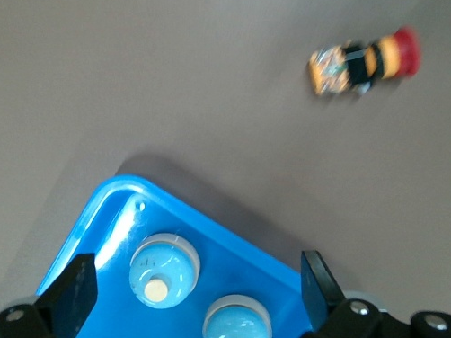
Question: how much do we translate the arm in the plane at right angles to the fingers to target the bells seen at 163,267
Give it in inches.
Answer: 1.4 in left, then 2.7 in down

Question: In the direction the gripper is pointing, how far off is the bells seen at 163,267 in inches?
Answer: 4.7 in

